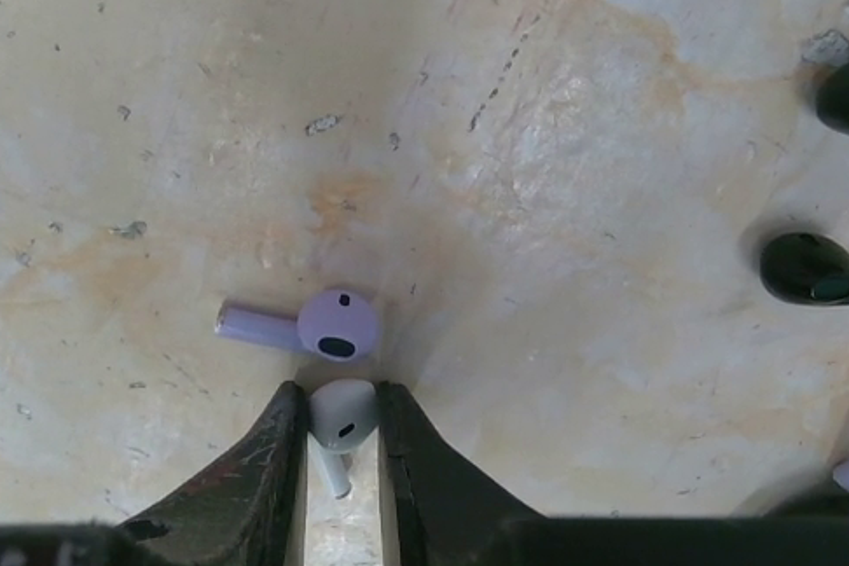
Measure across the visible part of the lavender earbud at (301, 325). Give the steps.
True size: about 3.3 cm
Opposite edges: (215, 325), (379, 325)
Size in the image = 379 - 215 = 164 px
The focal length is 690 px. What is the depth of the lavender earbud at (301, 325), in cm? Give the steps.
Depth = focal length * true size / size in the image = 690 * 3.3 / 164 = 13.9 cm
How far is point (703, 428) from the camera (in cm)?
15.4
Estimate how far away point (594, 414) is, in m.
0.15
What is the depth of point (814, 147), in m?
0.12
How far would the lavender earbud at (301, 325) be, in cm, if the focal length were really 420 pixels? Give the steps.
Depth = focal length * true size / size in the image = 420 * 3.3 / 164 = 8.5 cm
